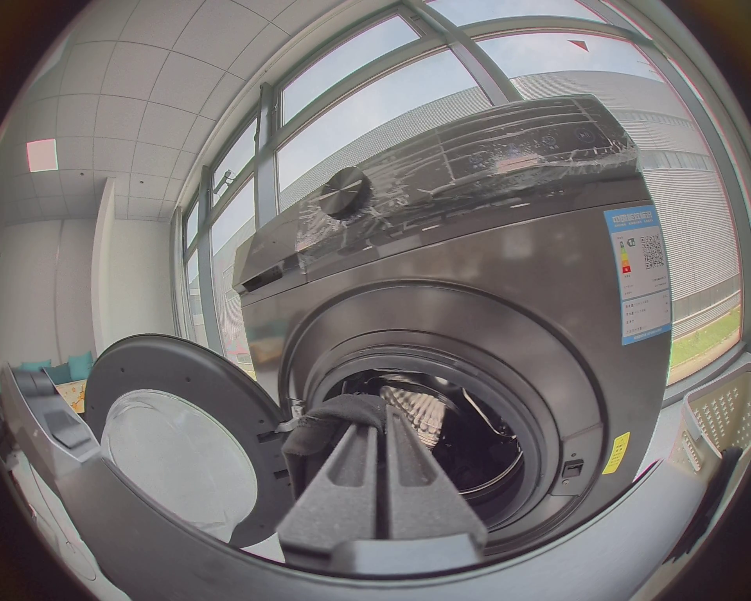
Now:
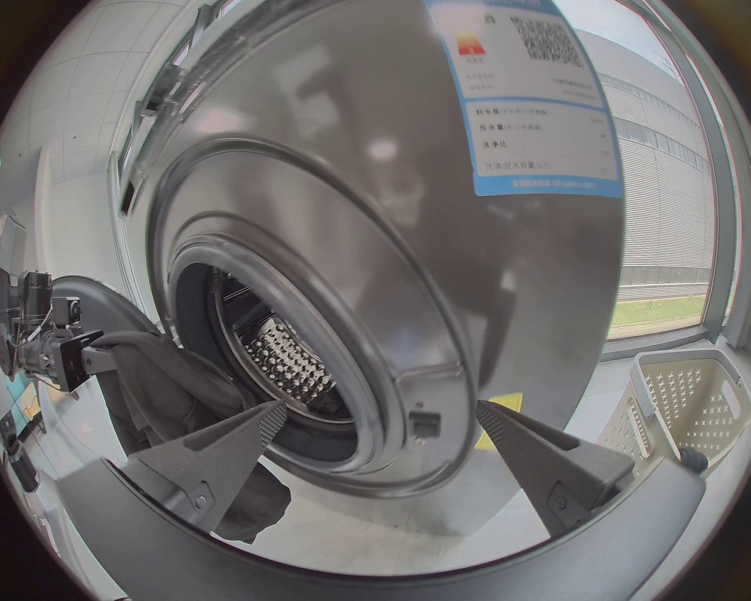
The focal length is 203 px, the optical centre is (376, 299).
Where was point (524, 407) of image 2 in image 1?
[629, 441]
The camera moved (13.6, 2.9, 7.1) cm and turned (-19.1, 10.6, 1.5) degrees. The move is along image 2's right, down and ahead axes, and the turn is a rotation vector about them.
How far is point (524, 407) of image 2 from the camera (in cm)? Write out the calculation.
Same point in image 1: (629, 441)
Lens distortion: too large to triangulate
Depth by eye ≈ 8.5 cm
